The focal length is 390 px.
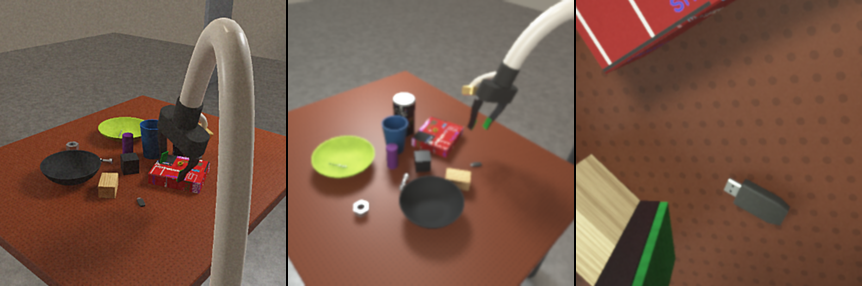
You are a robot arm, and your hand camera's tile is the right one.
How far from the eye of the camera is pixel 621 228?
212mm

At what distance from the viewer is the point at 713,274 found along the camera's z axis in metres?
0.234

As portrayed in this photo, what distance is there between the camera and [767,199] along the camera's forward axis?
0.185 metres

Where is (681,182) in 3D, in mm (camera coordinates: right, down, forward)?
(-19, 20, 210)

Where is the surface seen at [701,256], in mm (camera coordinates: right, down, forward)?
(-9, 65, 231)

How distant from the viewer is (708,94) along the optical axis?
0.587ft

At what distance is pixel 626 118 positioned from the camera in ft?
0.674

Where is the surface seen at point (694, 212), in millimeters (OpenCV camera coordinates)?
(-13, 38, 217)

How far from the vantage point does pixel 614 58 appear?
0.505 feet

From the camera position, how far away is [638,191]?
227mm

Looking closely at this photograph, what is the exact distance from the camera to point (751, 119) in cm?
17.6

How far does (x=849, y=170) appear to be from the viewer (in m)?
0.167
